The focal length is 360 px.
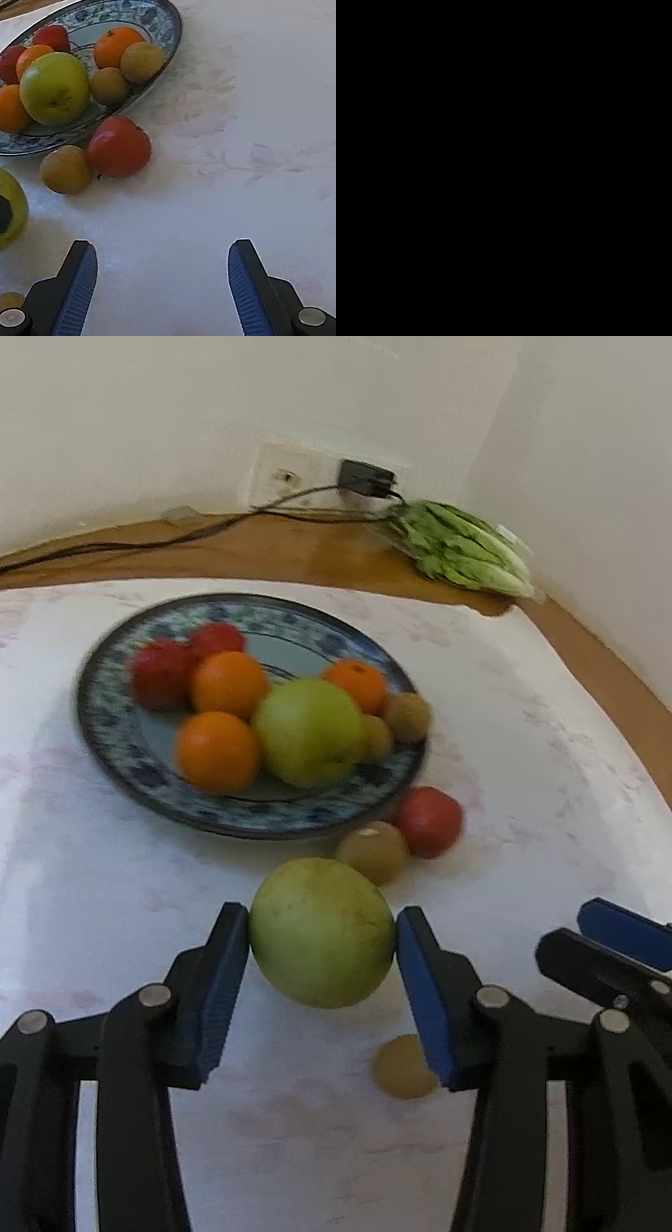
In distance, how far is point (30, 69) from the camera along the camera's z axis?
19.9 centimetres

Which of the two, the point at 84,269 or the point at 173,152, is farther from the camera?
the point at 173,152

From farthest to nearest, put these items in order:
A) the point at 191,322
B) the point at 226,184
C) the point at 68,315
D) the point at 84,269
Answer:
the point at 226,184 > the point at 191,322 > the point at 84,269 > the point at 68,315

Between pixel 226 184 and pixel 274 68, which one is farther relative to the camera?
pixel 274 68

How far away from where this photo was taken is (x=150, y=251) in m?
0.16

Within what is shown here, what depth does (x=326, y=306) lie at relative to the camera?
0.12m

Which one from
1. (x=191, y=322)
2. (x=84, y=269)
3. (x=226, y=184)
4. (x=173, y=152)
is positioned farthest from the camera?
(x=173, y=152)

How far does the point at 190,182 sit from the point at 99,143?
0.05 metres

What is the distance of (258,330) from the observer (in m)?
0.08

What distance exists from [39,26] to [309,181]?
10.58 inches

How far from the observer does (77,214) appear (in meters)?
0.19

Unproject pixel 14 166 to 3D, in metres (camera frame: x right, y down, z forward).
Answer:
(-0.102, -0.001, 0.223)

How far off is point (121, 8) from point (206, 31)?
0.09 meters

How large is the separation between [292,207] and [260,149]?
0.04m

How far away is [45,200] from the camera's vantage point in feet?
0.65

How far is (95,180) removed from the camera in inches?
7.69

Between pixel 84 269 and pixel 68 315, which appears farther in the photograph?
pixel 84 269

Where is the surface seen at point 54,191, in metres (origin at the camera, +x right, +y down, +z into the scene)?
(-0.061, 0.013, 0.187)

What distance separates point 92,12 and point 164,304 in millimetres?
255

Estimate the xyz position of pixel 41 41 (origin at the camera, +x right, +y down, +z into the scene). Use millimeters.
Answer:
(-97, -95, 249)

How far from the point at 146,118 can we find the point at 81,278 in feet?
0.42

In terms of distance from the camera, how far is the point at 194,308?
0.14 m

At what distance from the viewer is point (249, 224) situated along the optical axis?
15.5 centimetres
